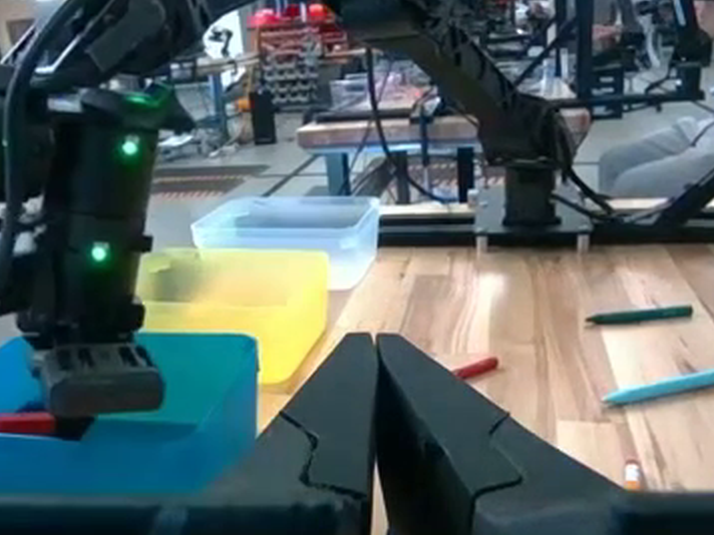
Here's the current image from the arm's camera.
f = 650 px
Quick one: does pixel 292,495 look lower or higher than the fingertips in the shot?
lower
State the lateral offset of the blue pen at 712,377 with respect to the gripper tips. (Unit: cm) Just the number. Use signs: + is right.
25.3
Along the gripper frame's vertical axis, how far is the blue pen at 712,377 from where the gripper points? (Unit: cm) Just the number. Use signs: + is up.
-17.3
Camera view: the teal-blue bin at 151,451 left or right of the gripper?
left
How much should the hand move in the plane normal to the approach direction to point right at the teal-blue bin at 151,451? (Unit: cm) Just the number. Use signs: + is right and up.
-9.6, -14.6
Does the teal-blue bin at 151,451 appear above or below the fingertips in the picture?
below
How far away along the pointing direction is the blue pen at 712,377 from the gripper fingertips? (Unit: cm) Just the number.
28.7
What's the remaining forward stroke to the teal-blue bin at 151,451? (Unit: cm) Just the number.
17.1
